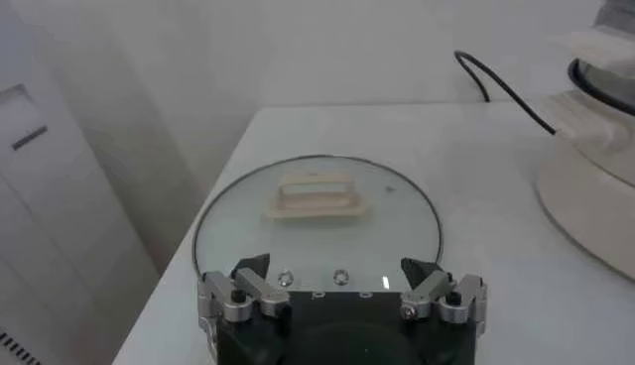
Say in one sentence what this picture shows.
A robotic gripper is positioned in front of a round, clear lid with a cream handle on a white surface, with part of a cream appliance at the right.
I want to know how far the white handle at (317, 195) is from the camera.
362 mm.
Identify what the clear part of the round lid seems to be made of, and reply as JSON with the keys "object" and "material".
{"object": "clear part of the round lid", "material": "glass"}
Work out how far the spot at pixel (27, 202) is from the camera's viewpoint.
472 mm.
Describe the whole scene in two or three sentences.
A white tabletop stands against a pale wall, with a round transparent lid lying on it in front of a black and silver gripper. Part of a cream-coloured appliance is visible at the right edge, and a black cord runs across the table near it. To the left of the table is a white panelled surface with a dark slot.
